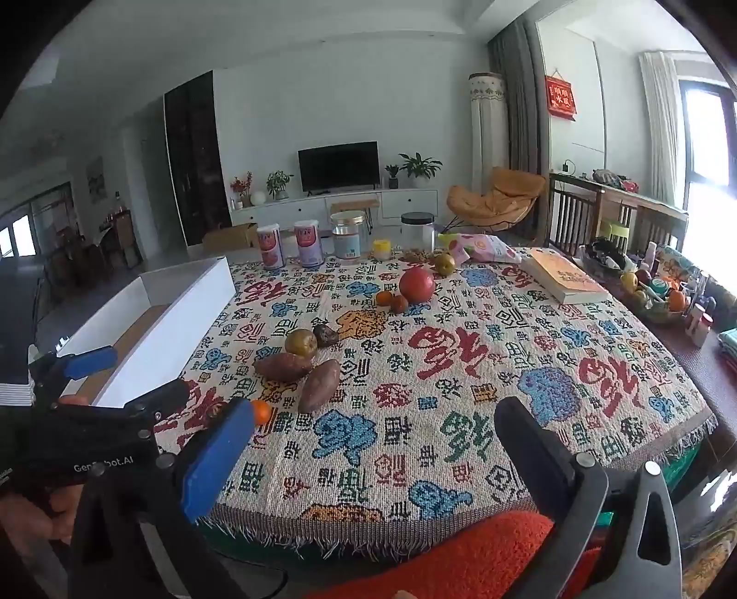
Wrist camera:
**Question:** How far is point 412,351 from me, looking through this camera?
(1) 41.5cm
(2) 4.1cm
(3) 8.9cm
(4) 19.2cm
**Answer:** (1) 41.5cm

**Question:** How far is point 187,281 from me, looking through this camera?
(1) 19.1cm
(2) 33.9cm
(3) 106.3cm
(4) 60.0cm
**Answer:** (4) 60.0cm

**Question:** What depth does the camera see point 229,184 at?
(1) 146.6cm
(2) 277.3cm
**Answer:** (2) 277.3cm

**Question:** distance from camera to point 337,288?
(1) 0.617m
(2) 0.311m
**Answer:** (1) 0.617m

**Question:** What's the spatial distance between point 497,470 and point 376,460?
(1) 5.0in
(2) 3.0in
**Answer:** (1) 5.0in

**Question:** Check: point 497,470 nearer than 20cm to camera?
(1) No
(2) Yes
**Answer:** (1) No

